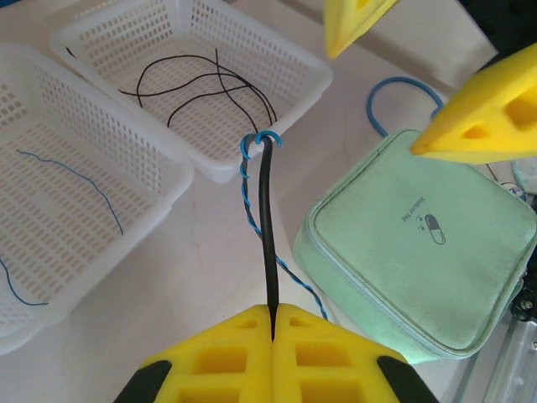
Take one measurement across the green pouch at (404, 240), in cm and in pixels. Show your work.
Real size: about 23.1 cm
Edge pixels: (329, 190), (505, 307)
Apparent size = sqrt((505 - 329)^2 + (307 - 190)^2) = 211 px
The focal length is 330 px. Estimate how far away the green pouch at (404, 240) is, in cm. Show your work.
Depth = focal length * real size / apparent size = 330 * 23.1 / 211 = 36.1 cm
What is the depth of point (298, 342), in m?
0.072
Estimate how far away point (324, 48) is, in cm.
69.3
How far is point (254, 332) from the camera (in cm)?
7.6
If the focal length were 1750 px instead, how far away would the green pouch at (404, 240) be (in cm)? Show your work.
Depth = focal length * real size / apparent size = 1750 * 23.1 / 211 = 191.6 cm
